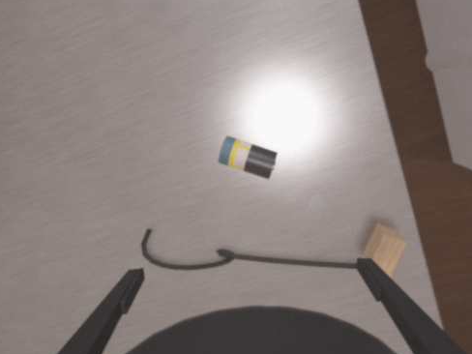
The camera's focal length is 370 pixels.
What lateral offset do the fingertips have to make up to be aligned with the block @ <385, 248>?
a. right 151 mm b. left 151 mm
a

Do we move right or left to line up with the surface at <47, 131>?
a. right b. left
b

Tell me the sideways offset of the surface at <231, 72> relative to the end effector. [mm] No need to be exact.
left 16 mm

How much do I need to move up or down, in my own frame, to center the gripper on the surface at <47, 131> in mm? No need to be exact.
up 19 mm

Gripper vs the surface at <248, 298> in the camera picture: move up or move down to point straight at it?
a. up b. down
b

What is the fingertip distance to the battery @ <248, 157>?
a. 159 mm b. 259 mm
b

